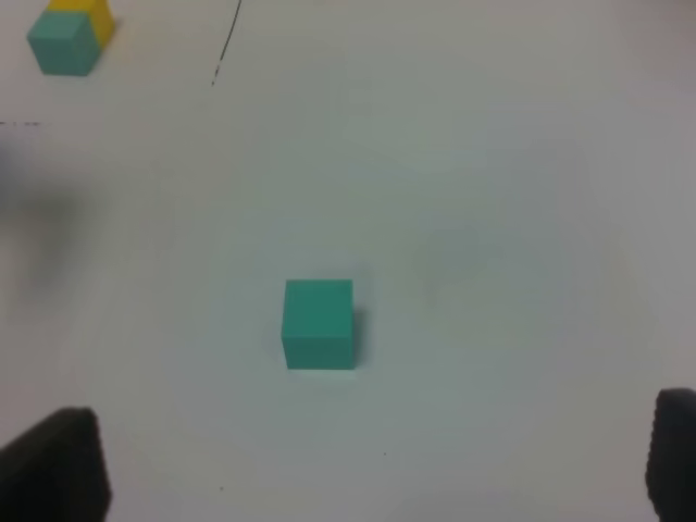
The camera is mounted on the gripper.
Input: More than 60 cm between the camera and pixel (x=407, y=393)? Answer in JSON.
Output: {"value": false}
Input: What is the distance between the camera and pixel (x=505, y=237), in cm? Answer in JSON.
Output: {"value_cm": 46.2}
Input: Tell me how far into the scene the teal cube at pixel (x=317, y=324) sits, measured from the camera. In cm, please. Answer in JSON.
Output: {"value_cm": 37.7}
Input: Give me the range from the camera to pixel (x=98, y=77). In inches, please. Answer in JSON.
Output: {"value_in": 22.4}
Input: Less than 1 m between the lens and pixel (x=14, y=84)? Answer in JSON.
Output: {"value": true}
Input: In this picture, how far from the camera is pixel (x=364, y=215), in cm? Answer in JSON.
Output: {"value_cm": 47.4}
